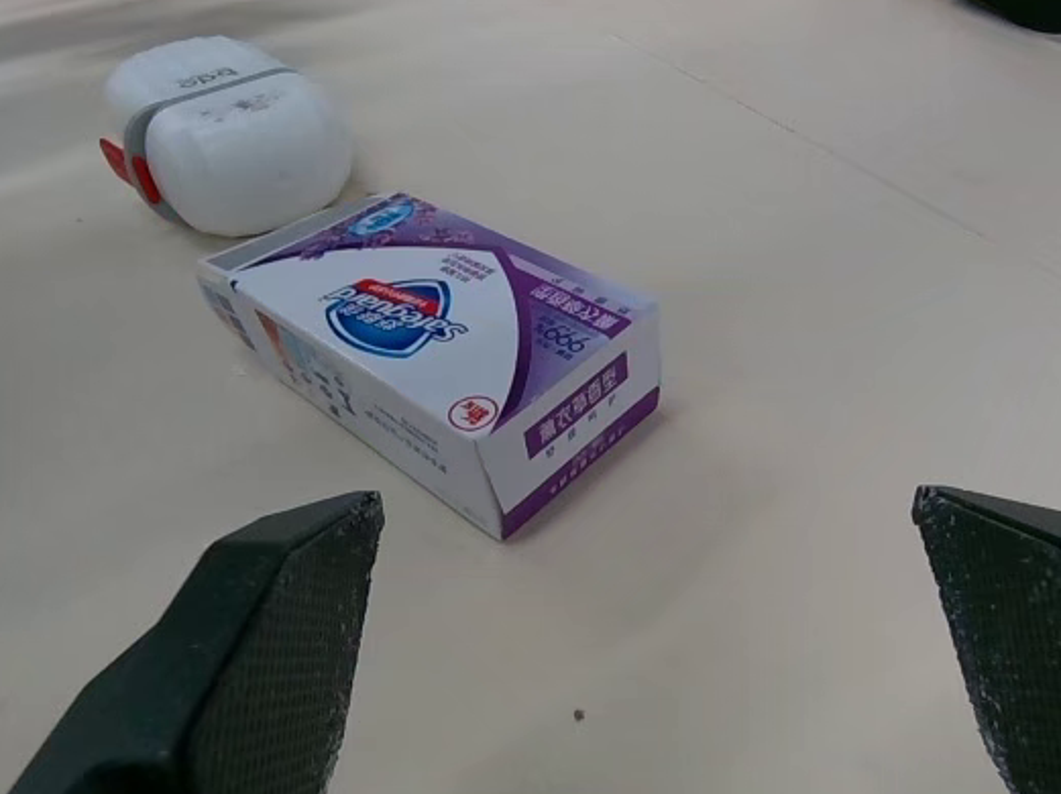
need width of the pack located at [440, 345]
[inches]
2.5 inches

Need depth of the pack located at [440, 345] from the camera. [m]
0.180 meters

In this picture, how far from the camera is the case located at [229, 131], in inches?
9.8 inches

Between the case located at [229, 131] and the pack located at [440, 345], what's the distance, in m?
0.132 meters

